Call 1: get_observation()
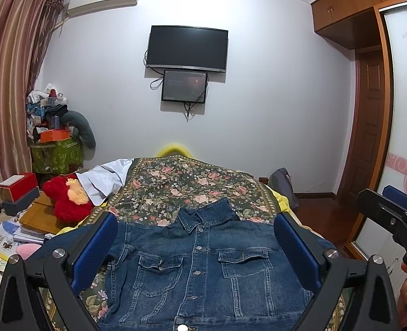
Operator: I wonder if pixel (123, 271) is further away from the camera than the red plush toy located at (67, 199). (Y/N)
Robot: N
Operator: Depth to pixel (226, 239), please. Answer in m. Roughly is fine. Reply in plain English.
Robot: 0.5 meters.
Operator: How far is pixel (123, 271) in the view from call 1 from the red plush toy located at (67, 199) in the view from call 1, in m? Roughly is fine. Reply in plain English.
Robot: Looks like 0.4 meters.
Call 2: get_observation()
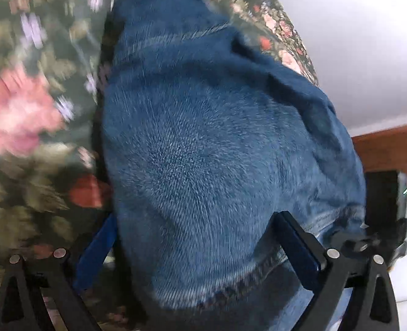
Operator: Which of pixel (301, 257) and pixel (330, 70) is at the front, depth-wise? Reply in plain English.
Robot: Pixel (301, 257) is the nearer one.
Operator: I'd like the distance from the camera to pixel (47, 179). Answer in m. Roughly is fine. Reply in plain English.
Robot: 0.1 meters.
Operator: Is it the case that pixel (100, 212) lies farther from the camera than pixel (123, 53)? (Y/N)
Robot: Y
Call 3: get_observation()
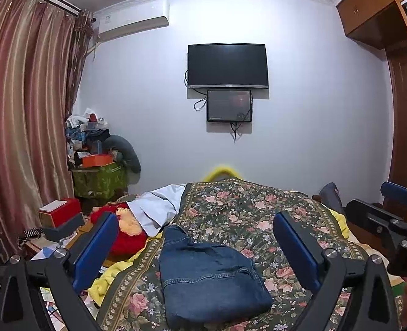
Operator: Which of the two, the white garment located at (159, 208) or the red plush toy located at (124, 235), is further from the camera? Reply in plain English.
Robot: Looks like the white garment.
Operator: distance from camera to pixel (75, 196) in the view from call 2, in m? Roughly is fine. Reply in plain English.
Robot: It's 0.1 meters away.
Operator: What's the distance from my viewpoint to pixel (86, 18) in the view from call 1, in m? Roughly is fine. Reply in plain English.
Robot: The depth is 1.3 meters.
